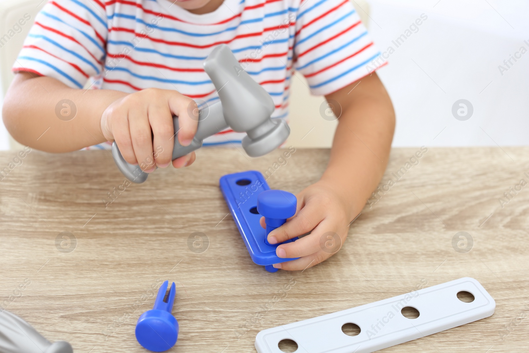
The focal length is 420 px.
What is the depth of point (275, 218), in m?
0.46
